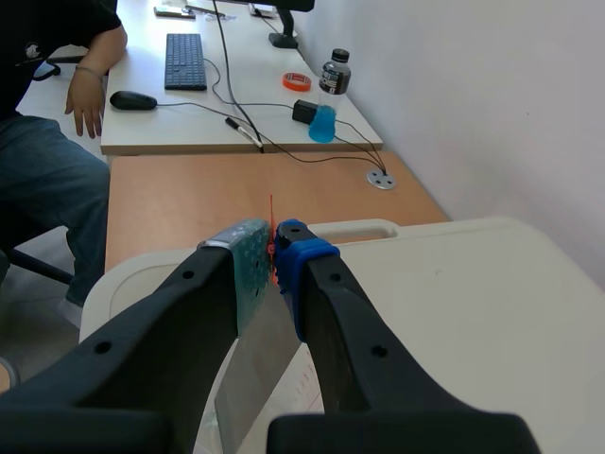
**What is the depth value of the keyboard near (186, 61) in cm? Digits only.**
111.4

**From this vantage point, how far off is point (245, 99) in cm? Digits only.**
103.9

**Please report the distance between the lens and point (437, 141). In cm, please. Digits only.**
85.8

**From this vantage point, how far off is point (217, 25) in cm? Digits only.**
142.2

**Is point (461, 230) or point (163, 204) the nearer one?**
point (461, 230)

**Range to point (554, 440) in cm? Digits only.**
29.3

